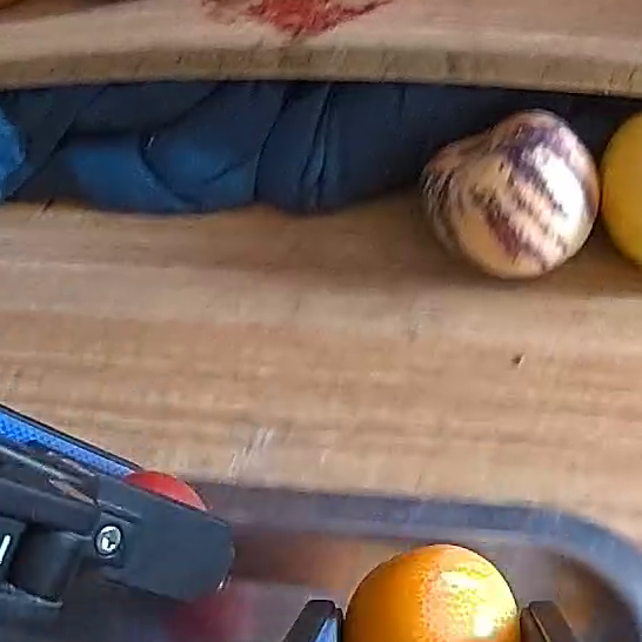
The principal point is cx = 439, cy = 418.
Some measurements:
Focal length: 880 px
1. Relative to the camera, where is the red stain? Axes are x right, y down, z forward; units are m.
-0.043, -0.130, 0.263
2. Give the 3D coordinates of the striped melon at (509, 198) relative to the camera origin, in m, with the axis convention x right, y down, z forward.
0.021, -0.059, 0.237
